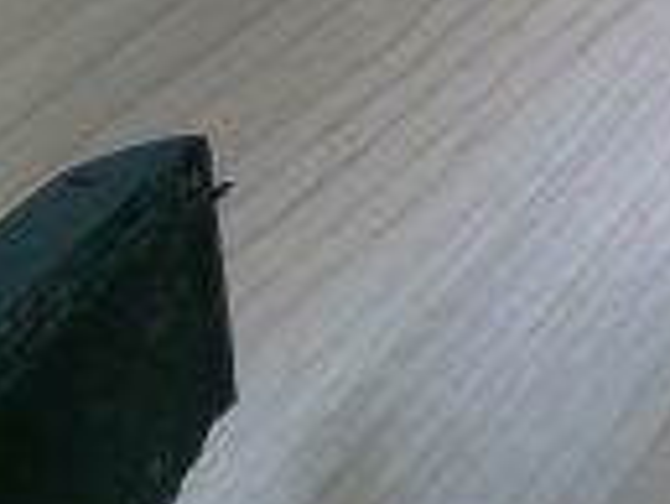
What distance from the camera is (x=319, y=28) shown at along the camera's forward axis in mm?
159

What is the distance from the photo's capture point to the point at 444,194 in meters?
0.147

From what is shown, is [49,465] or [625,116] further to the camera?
[625,116]

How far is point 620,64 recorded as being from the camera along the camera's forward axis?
0.149 metres

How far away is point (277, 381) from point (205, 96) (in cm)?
4.1

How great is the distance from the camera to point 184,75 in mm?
159

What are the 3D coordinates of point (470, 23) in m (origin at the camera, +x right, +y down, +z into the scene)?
(0.019, -0.032, 0.155)

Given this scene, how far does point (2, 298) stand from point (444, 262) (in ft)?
0.253

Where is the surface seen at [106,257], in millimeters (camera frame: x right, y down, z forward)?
(-15, 0, 82)

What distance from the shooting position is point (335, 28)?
6.23 inches

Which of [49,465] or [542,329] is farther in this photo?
[542,329]

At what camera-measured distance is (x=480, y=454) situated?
0.136 meters

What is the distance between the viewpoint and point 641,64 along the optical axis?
149 millimetres

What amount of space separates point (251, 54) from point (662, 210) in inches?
2.35

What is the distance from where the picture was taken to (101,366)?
8.1 cm

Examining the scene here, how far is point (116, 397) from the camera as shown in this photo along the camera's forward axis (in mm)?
84

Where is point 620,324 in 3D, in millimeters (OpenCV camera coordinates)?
(35, 9, 138)

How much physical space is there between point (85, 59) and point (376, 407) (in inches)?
2.49

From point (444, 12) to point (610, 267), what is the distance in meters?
0.044

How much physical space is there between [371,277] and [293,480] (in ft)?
0.084
